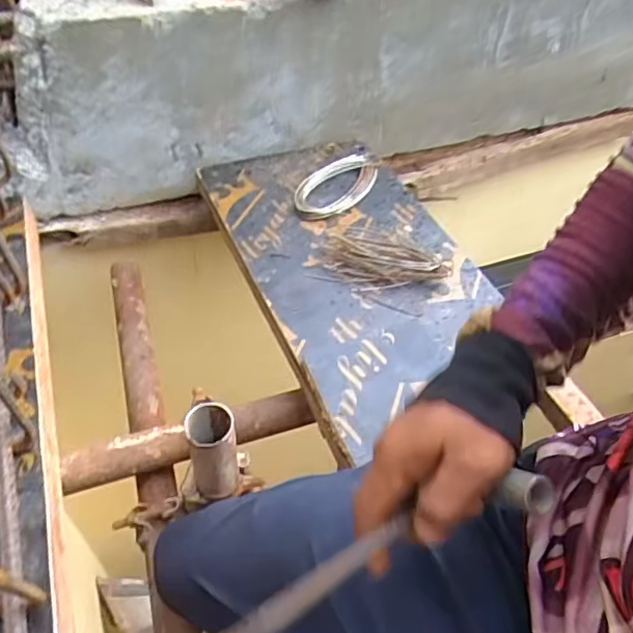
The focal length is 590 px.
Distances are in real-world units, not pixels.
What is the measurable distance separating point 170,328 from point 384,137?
52.3 centimetres

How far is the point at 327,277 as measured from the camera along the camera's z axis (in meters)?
0.80

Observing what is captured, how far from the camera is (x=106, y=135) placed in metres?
0.90

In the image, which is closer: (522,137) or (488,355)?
(488,355)

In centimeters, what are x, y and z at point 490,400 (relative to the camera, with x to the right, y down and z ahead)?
(10.1, 4.9, 34.2)

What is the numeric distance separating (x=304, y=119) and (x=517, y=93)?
0.44 m

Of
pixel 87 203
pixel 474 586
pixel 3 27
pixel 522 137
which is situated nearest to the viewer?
pixel 474 586

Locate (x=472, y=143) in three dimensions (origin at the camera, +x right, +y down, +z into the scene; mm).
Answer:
(321, -356, 1210)

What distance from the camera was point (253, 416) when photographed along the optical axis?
0.71 metres

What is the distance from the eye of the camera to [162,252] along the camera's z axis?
3.313 feet

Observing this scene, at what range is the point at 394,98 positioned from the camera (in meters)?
1.03

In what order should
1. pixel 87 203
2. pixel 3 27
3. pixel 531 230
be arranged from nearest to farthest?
pixel 3 27 < pixel 87 203 < pixel 531 230

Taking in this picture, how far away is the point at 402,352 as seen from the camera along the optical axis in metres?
0.70

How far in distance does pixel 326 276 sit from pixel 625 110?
2.970 feet

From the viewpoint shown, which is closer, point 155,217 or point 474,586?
point 474,586

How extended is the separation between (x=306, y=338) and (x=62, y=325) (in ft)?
2.06

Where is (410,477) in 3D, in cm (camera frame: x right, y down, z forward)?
(5.3, 9.1, 33.3)

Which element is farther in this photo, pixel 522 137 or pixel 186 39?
pixel 522 137

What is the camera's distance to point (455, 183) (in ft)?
3.96

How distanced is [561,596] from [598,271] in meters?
0.21

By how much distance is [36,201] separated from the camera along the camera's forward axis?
3.082ft

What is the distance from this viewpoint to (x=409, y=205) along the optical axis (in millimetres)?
929

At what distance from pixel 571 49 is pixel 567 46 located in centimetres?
1.3
